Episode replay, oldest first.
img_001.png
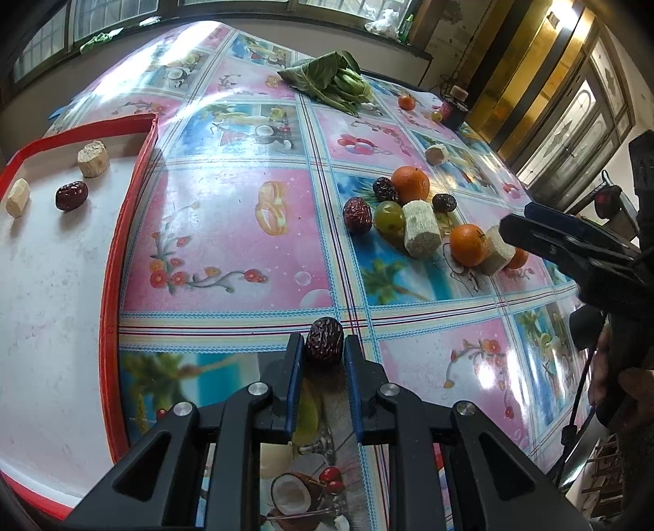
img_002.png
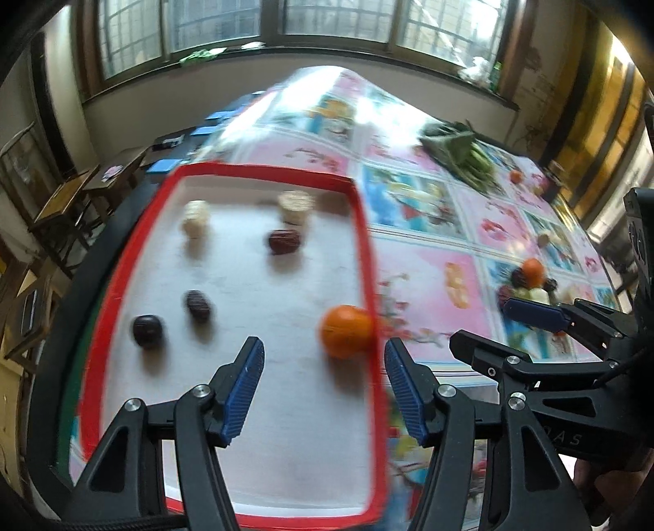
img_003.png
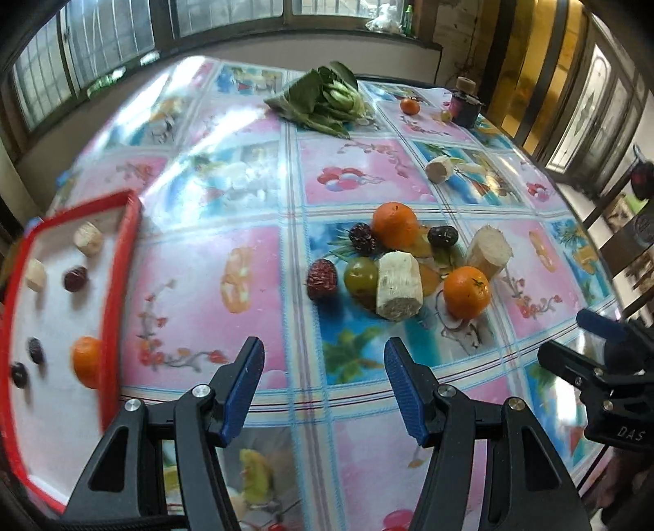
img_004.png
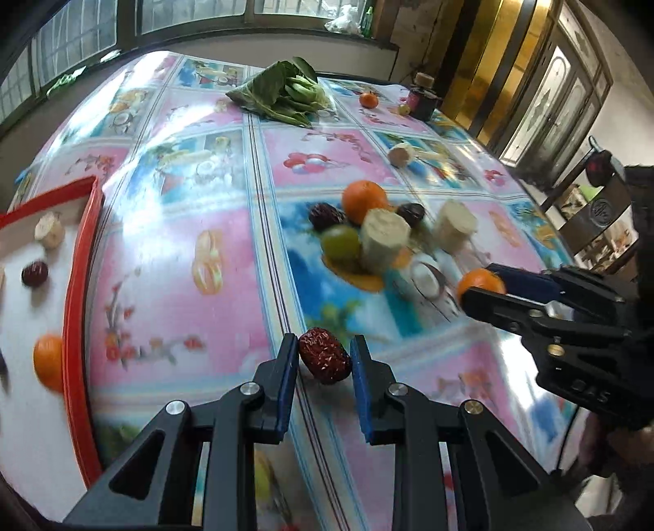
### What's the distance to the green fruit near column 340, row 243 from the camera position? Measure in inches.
approx. 6.3 inches

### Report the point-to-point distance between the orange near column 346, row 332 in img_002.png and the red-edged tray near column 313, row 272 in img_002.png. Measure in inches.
approx. 2.9 inches

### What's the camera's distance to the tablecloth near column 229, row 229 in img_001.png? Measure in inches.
approx. 6.0 inches

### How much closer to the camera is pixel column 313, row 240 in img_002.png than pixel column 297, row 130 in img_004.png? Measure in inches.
1.4 inches

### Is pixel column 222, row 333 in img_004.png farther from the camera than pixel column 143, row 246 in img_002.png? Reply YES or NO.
NO

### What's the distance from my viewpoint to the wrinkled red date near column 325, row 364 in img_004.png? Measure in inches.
approx. 4.3 inches

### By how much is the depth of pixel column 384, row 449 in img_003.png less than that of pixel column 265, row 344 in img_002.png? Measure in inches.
2.2 inches

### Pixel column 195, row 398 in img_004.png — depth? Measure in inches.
approx. 4.3 inches

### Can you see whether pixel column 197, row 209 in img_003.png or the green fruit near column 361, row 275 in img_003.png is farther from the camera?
pixel column 197, row 209 in img_003.png

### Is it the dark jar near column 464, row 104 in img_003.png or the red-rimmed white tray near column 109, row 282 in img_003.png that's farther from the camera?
the dark jar

